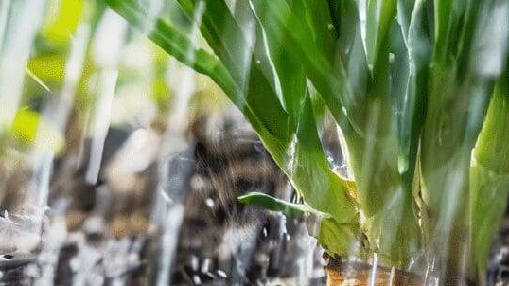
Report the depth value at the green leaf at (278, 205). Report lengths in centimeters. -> 27.9 cm.
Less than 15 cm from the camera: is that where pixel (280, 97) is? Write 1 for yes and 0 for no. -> 0
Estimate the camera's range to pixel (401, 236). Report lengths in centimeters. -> 29.5 cm.
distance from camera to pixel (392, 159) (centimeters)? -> 28.6 cm.
